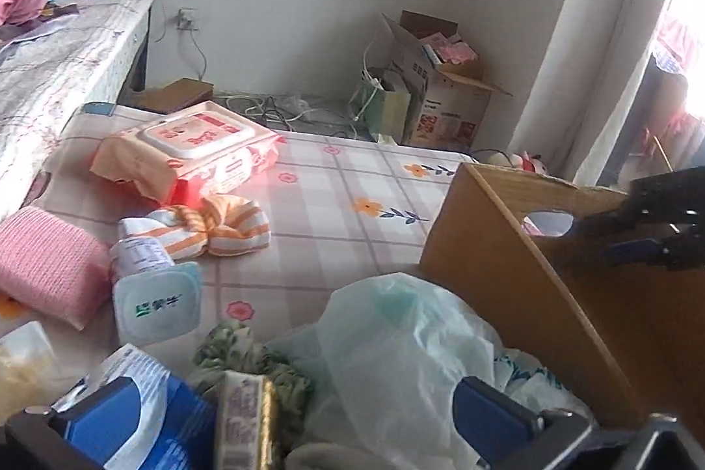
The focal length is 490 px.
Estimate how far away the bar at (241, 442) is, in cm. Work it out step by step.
Physical size ≈ 3.0 cm
Opposite edges: (215, 441), (278, 445)
Apparent size = √((278 - 215)² + (445 - 441)²) = 63 px
Depth = focal length × physical size / apparent size = 490 × 3.0 / 63 = 23.3 cm
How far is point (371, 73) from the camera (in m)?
1.887
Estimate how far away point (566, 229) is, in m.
0.497
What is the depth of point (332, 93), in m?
2.027
